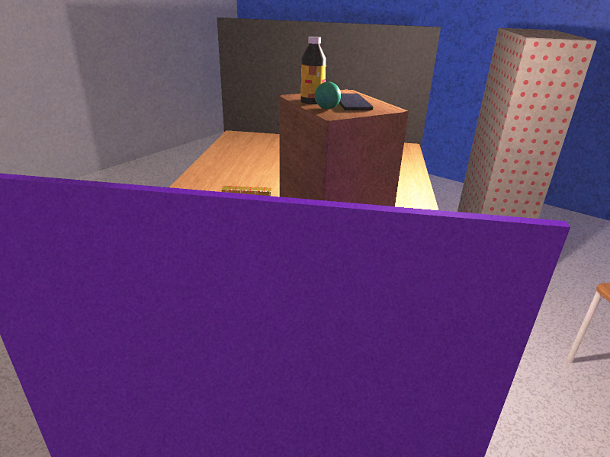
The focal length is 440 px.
**what's the gap in depth from the ball at (327, 95) to the point at (271, 173)
In mm, please. Roughly is fine.**
883 millimetres.

**I need to know which is nearer the camera, the point at (344, 94) or the point at (404, 232).**
The point at (404, 232).

**I want to know how far the phone at (354, 102) is from the ball at (327, 95). In mm, please. Roughly is fine.**
104 millimetres.

**How far away from the viewer does the phone at (354, 102) sit, in mm? Roughly is fine.**
1092 millimetres.

**Looking at this photo, what's the depth of the bottle at (312, 70), in mm? Roughly is fine.**
1057 millimetres.

**How far are the bottle at (312, 70) and the point at (404, 232) from each other, in mm? Roughly is fine.**
543 millimetres.

**Could you work out the distance between the point at (367, 156) and the point at (235, 190), in mm? Roughly is fine.**
707 millimetres.

